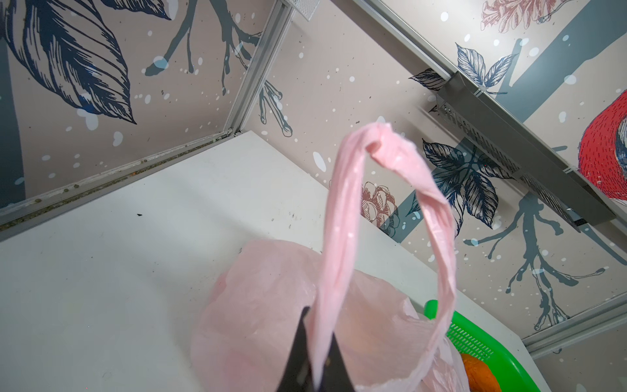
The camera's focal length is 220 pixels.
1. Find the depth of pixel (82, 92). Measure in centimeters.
About 27.1 cm from the camera.
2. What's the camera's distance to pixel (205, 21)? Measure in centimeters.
I'd estimate 37.4 cm.
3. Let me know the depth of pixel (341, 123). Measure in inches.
It's about 24.9 in away.
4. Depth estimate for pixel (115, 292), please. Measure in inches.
About 9.2 in.
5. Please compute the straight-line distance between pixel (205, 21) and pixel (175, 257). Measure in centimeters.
~36.2 cm
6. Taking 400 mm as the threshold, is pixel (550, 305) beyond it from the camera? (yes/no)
yes
